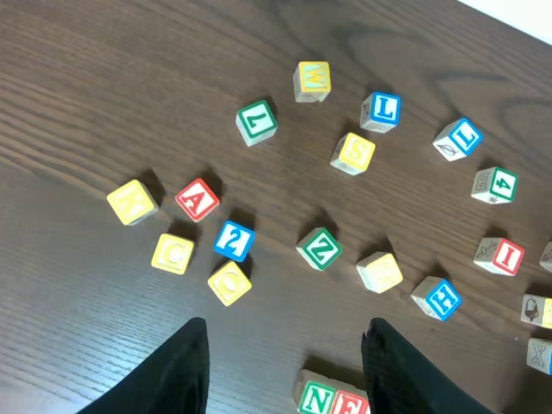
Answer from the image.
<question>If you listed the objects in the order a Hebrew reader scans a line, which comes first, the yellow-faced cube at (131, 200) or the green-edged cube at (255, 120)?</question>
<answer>the green-edged cube</answer>
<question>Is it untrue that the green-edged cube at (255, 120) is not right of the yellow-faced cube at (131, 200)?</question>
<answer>yes</answer>
